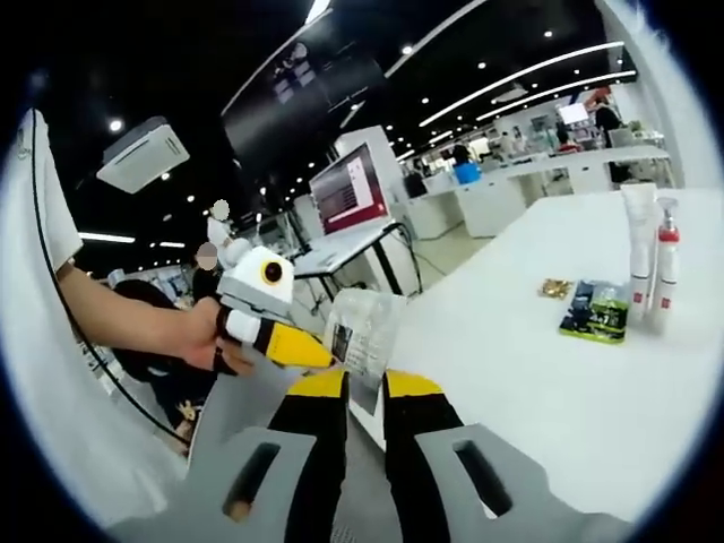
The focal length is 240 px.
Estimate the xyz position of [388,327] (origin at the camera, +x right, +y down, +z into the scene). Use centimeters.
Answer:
(1.2, 3.1, 12.0)

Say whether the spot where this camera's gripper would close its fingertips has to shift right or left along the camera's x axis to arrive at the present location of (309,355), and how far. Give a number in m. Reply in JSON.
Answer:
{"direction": "left", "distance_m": 0.047}

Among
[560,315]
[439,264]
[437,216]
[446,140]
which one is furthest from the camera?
[446,140]

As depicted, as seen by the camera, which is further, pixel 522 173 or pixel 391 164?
pixel 391 164

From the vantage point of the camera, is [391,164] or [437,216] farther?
[391,164]

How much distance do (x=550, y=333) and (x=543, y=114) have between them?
19.009 ft

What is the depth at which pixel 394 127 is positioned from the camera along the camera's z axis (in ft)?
15.461

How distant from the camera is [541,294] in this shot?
357 millimetres

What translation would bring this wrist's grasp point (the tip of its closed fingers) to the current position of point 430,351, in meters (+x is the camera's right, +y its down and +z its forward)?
(0.101, 0.087, 0.251)

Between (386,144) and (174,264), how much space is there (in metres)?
5.313

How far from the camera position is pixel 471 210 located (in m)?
2.824

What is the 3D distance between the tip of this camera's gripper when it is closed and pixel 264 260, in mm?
168

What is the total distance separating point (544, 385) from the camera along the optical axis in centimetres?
20.3

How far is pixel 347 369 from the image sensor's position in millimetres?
131

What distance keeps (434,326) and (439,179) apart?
3.271 meters

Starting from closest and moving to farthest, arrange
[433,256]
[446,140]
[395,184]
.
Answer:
[433,256]
[395,184]
[446,140]

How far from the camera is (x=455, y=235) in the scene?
347.8cm

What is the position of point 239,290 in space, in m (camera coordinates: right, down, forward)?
(-0.124, 0.023, 0.214)

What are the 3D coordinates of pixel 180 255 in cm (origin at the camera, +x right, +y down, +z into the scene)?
(-409.3, -27.3, 418.2)

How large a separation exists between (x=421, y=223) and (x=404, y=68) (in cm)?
257.8

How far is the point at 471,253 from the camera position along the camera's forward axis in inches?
103.01

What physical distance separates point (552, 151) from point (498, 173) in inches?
100.87

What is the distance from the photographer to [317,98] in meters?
0.540

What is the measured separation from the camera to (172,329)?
0.652 feet

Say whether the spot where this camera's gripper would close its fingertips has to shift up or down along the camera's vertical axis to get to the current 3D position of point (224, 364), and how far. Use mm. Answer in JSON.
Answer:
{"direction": "down", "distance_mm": 56}

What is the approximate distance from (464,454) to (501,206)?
2.970m

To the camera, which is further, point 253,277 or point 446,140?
point 446,140
